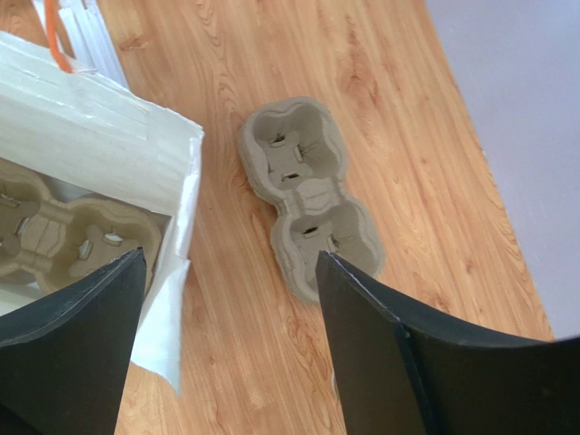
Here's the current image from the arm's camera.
- the cardboard cup carrier at (32, 226) depth value: 367 mm
- required lateral move for the cardboard cup carrier at (32, 226): left
